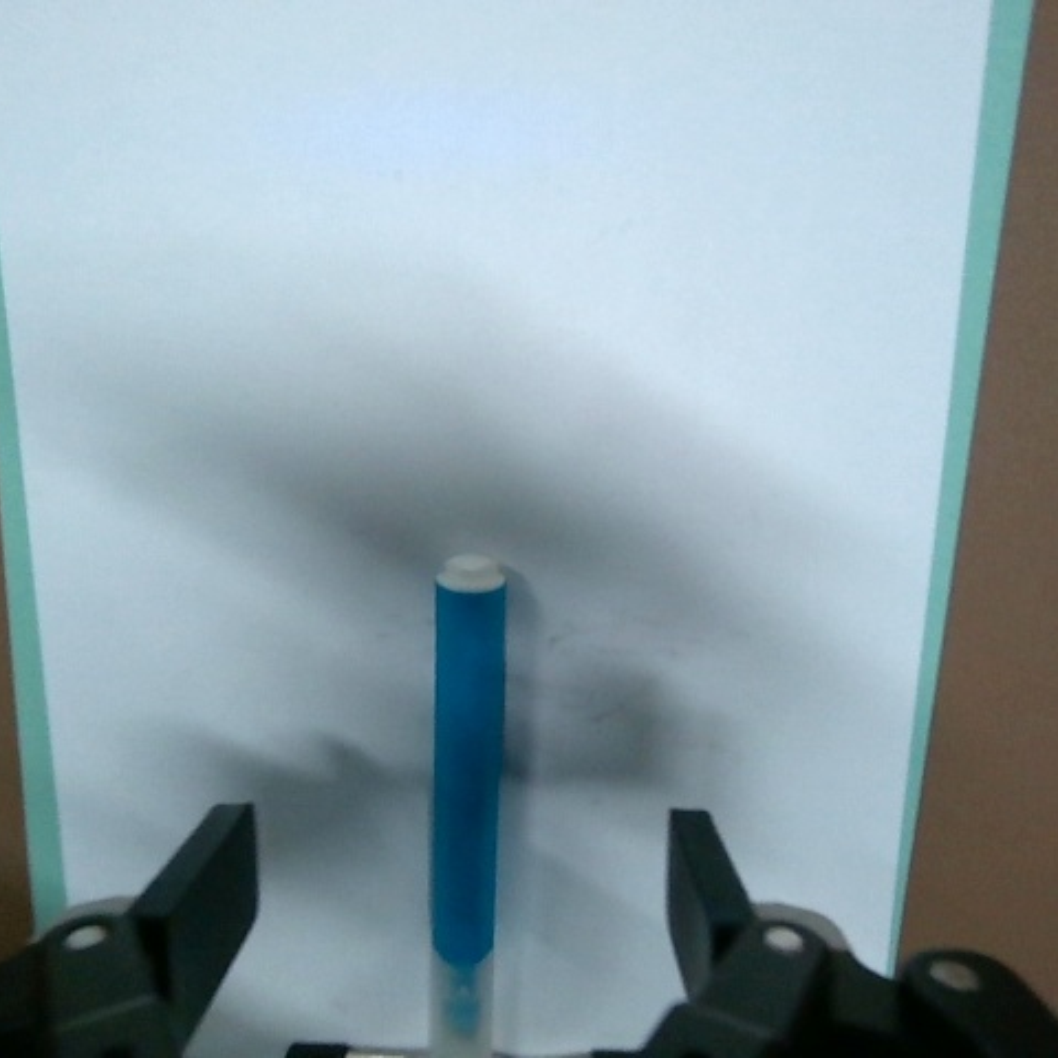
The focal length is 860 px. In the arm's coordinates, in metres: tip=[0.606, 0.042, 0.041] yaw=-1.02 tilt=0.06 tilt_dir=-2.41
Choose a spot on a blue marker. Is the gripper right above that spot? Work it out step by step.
Blue marker: at (470, 726)
Spot straight below the gripper: (474, 774)
Error right in the image ≈ -0.001 m
Error up in the image ≈ 0.011 m
Image right, in the arm's axes = (cos(yaw), sin(yaw)) = (cos(-1.02), sin(-1.02)) = (0.523, -0.852)
Image up, in the arm's axes = (-sin(yaw), cos(yaw)) = (0.852, 0.523)
Move = error right * image right + error up * image up = -0.001 * (0.523, -0.852) + 0.011 * (0.852, 0.523) = (0.009, 0.007) m
Goal = tip + move = (0.606, 0.042) + (0.009, 0.007) = (0.615, 0.049) m
Length of the move = sqrt(0.009^2 + 0.007^2) = 0.011 m
Lined up (within 0.02 m)? 0.011 < 0.02, so yes
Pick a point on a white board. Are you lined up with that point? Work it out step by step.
White board: at (474, 331)
Spot straight below the gripper: (474, 774)
Error right in the image ≈ 0.001 m
Error up in the image ≈ 0.098 m
Image right, in the arm's axes = (cos(yaw), sin(yaw)) = (cos(-1.02), sin(-1.02)) = (0.523, -0.852)
Image up, in the arm's axes = (-sin(yaw), cos(yaw)) = (0.852, 0.523)
Move = error right * image right + error up * image up = 0.001 * (0.523, -0.852) + 0.098 * (0.852, 0.523) = (0.084, 0.050) m
Goal = tip + move = (0.606, 0.042) + (0.084, 0.050) = (0.690, 0.092) m
Length of the move = sqrt(0.084^2 + 0.050^2) = 0.098 m
Lined up (within 0.02 m)? 0.098 >= 0.02, so no
